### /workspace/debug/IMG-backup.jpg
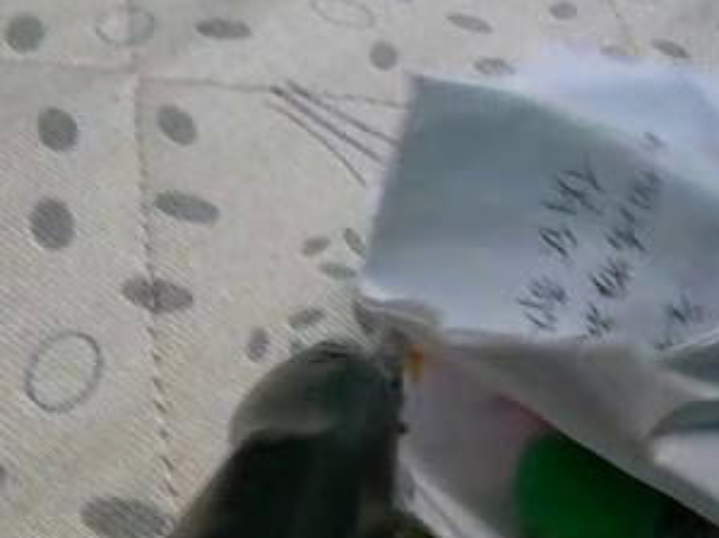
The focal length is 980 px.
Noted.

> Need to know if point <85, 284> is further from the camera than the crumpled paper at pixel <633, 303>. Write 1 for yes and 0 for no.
1
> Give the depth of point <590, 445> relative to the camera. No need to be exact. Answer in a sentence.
It's 0.10 metres away.
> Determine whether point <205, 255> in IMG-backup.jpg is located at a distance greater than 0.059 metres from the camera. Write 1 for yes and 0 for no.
1
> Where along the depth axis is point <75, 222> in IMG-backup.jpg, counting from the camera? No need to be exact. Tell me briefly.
Roughly 0.14 metres.
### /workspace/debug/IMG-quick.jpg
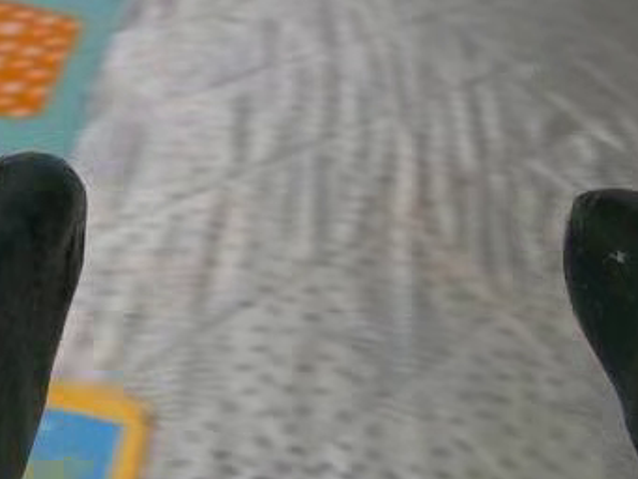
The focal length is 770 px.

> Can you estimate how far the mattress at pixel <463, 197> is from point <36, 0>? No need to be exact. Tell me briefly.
Close to 0.39 metres.
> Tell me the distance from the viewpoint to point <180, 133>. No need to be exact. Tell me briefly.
Depth: 0.56 metres.
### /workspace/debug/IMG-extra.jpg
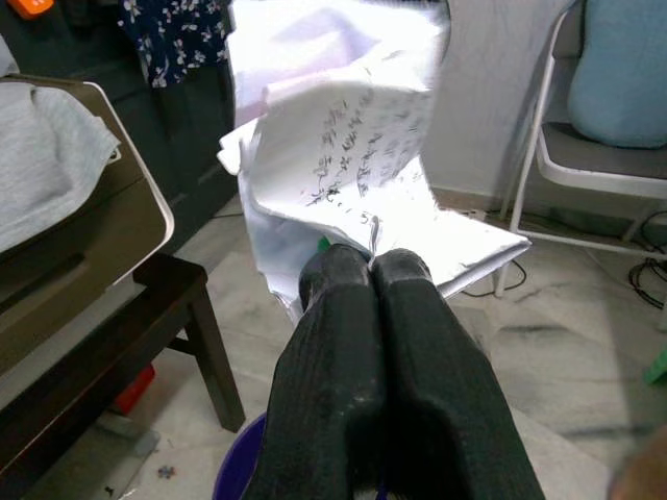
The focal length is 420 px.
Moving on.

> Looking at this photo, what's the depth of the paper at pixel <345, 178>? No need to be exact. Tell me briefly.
0.12 metres from the camera.
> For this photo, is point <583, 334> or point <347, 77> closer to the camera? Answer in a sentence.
Point <347, 77> is in front.
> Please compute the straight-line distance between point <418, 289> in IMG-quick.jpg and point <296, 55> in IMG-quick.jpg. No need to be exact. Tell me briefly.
Estimated: 0.25 metres.
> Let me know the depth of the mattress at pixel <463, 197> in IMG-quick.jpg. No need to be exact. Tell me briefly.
Roughly 0.61 metres.
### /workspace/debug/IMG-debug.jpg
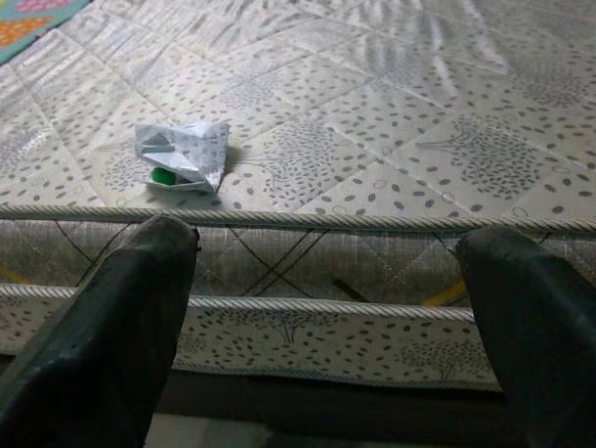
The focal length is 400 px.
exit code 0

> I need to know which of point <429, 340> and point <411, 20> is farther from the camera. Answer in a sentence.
It's point <411, 20>.
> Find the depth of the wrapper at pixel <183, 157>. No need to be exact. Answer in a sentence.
The wrapper at pixel <183, 157> sits about 0.29 metres away.
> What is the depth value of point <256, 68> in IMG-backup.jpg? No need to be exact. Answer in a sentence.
The depth is 0.18 metres.
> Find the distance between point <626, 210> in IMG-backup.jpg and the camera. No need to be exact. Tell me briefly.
Looks like 0.11 metres.
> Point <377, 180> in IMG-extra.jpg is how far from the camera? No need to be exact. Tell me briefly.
Close to 0.13 metres.
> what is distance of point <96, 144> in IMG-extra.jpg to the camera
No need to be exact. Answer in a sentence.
I'd estimate 0.41 metres.
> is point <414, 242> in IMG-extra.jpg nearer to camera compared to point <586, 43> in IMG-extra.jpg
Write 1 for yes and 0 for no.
1
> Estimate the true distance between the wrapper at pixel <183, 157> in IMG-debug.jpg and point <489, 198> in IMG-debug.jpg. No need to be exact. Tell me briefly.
Estimated: 0.22 metres.
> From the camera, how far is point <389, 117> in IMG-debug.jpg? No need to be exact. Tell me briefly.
0.36 metres from the camera.
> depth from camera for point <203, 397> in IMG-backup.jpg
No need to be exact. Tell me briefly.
Estimated at 0.13 metres.
